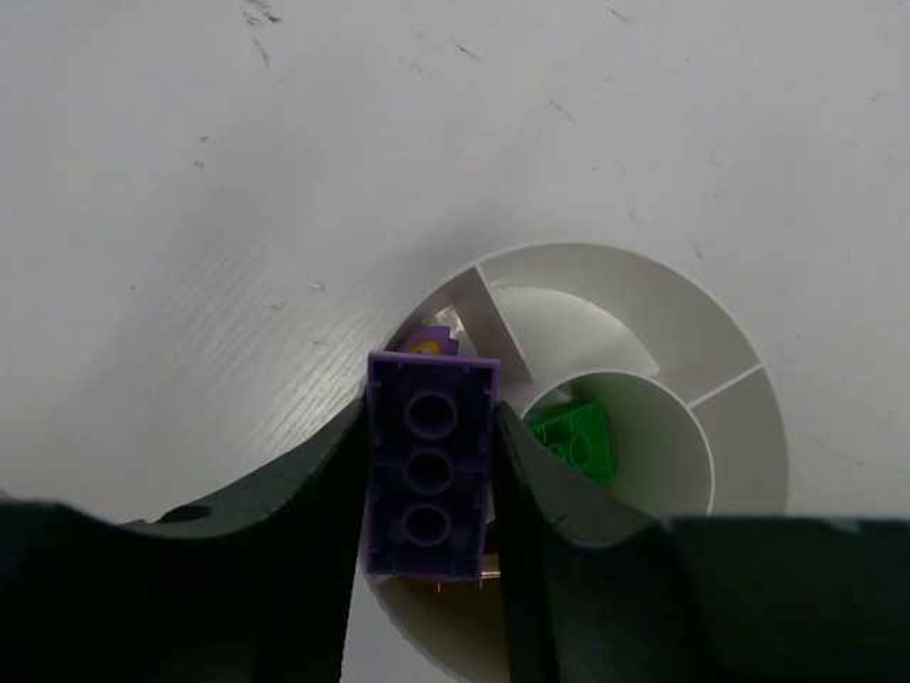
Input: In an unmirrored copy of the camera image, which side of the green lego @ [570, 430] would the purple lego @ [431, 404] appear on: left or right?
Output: left
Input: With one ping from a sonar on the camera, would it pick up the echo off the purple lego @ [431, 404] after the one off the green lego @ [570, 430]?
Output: no
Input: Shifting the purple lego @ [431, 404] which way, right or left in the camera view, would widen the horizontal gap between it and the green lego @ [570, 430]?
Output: left
